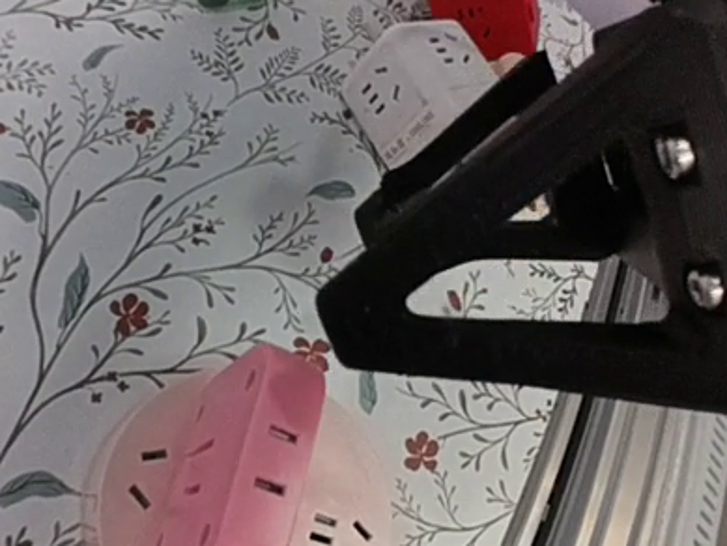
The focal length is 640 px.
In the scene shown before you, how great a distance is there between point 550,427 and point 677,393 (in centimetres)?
22.5

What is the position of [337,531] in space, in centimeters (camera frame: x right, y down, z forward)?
(-0.8, 8.5, 19.7)

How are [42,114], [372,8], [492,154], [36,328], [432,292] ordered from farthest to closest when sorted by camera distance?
[372,8]
[432,292]
[42,114]
[36,328]
[492,154]

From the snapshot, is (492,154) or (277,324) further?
(277,324)

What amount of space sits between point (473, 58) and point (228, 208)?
0.143 metres

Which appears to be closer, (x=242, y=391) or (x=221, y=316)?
(x=242, y=391)

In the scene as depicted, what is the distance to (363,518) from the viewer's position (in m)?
0.203

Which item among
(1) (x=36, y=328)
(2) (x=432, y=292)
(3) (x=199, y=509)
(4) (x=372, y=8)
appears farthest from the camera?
(4) (x=372, y=8)

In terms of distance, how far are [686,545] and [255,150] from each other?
331 millimetres

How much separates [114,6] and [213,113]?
0.249ft

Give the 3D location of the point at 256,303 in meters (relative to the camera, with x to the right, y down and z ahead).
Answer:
(-0.042, 0.012, 0.250)

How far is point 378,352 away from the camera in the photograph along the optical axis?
0.357 ft

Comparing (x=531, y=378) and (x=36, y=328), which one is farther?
(x=36, y=328)

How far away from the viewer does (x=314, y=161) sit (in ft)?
0.973

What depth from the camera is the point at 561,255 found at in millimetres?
189

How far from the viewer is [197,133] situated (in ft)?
0.877

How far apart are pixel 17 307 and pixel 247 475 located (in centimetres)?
12.0

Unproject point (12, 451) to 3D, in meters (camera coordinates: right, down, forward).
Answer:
(-0.112, 0.058, 0.178)

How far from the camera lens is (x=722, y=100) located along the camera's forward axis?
0.250ft

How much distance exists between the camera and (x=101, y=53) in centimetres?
25.7

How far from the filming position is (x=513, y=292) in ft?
1.089

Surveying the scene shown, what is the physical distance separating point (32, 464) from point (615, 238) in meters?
0.197

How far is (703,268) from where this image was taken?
8.8cm
